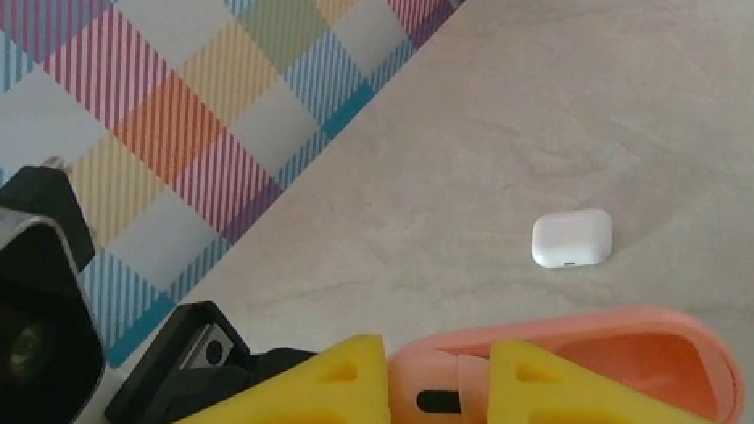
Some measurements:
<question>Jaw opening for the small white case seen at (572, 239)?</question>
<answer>0.041 m</answer>
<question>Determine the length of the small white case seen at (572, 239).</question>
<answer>0.060 m</answer>
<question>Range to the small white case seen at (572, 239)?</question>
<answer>0.459 m</answer>
